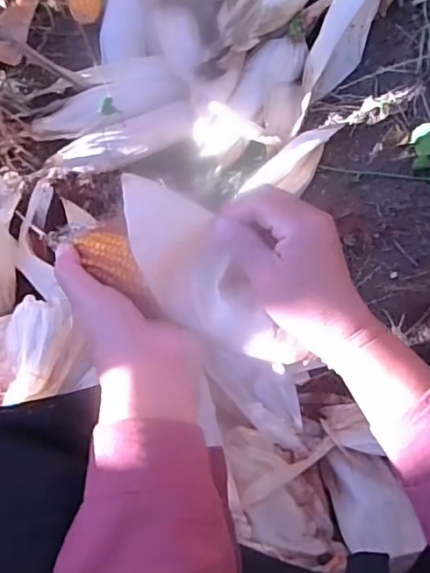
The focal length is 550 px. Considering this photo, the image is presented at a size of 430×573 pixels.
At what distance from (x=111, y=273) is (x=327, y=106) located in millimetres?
487

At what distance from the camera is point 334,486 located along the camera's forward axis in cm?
66.8

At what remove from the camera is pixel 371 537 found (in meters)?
0.62

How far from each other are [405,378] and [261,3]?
0.57 metres

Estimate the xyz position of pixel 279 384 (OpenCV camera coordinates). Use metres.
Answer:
(0.079, 0.118, 0.673)

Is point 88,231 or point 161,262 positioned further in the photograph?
point 88,231

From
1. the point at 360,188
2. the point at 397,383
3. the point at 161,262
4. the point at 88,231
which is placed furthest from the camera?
the point at 360,188

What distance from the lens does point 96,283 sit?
0.39 m

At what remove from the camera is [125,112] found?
0.77 m

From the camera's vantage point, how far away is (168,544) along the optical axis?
333 millimetres

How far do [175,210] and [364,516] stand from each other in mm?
457

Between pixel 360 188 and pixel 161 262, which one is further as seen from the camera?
pixel 360 188

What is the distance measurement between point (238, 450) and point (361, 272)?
11.30 inches

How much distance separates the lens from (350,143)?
0.75m

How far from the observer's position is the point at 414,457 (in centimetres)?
34.1

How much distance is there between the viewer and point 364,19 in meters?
0.74

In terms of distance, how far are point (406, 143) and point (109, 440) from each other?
0.55m

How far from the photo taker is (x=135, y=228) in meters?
0.36

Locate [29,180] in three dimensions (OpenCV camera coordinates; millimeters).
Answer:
(-248, -145, 758)

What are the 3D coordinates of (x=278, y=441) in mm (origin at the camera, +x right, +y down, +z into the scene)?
(73, 174, 632)

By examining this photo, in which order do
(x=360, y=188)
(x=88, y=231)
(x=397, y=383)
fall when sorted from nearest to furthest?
(x=397, y=383), (x=88, y=231), (x=360, y=188)

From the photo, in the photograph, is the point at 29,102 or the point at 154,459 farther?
the point at 29,102

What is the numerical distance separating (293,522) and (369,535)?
9.3 centimetres
